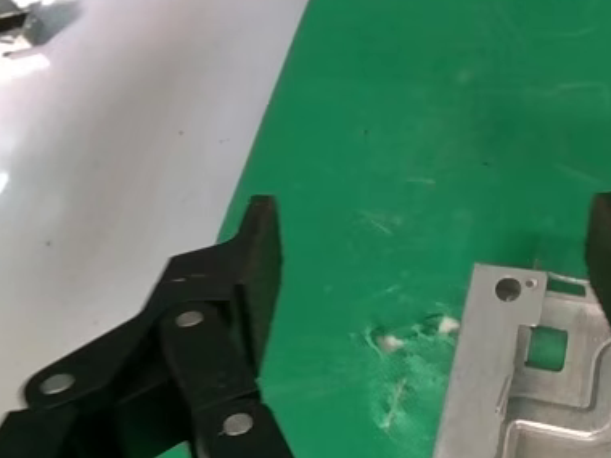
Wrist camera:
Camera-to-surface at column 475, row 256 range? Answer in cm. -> 26.1
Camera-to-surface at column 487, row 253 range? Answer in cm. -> 25.9
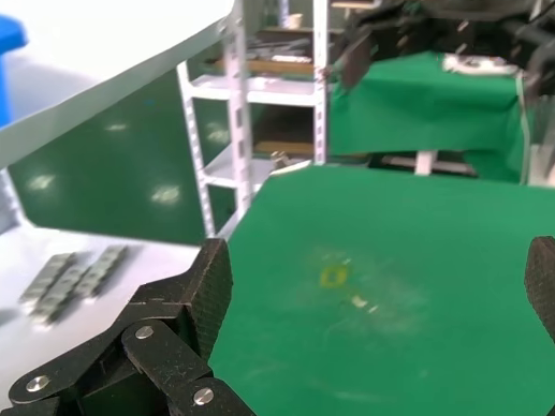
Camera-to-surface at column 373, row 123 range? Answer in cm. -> 141.0
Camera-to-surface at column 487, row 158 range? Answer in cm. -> 140.4
